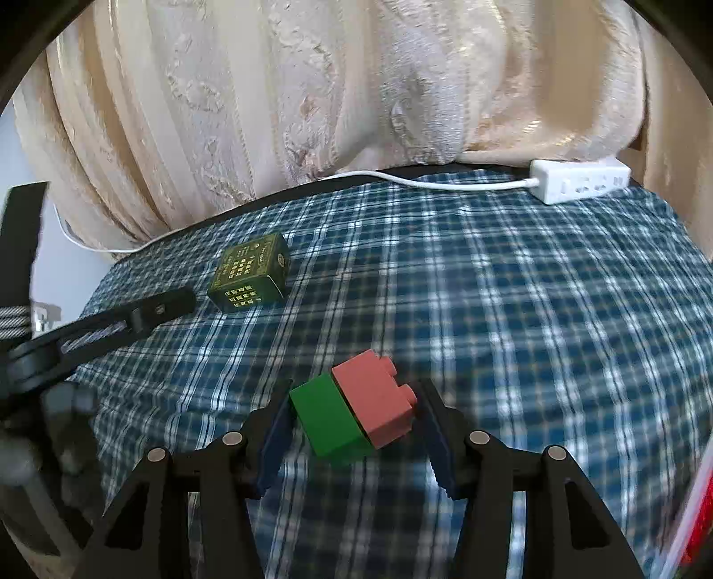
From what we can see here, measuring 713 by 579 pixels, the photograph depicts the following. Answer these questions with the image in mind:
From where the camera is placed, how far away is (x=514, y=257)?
0.644 ft

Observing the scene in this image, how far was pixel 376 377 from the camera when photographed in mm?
105

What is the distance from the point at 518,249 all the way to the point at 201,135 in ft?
1.47

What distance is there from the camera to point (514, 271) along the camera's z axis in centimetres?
18.8

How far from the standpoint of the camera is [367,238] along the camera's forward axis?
0.851ft

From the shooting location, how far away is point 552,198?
0.23m

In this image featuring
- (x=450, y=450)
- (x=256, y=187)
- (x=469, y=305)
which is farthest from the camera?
(x=256, y=187)

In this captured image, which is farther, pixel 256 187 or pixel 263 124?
pixel 256 187

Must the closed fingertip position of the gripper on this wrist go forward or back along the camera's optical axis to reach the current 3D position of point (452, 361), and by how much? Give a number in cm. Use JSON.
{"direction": "forward", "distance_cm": 2.8}

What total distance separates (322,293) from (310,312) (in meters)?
0.02

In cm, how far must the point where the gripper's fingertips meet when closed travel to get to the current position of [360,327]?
6.8

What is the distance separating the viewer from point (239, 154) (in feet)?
1.14

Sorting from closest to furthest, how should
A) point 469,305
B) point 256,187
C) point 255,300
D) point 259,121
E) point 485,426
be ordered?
point 485,426 < point 469,305 < point 255,300 < point 259,121 < point 256,187

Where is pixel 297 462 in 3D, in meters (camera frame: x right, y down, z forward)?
(-0.035, 0.085, 0.138)

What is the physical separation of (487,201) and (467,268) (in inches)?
4.59

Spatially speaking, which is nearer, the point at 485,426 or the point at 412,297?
the point at 485,426

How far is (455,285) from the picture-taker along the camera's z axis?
0.19 m

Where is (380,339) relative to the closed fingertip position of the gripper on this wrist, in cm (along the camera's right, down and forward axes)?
(1.4, -2.0, 5.1)

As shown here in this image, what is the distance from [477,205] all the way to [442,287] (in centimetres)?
12.9

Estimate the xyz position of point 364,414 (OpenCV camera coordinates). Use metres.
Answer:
(0.002, 0.037, 0.096)

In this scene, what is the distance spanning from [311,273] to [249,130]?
0.875 ft

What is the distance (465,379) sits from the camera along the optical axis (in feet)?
0.48

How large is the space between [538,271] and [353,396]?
17.7cm

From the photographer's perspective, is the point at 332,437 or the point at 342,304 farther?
the point at 342,304

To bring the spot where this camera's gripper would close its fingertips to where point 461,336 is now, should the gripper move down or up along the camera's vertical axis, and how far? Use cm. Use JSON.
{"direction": "up", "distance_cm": 2.2}

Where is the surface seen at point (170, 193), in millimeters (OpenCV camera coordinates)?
(-358, -229, 396)

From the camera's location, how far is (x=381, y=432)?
96 mm
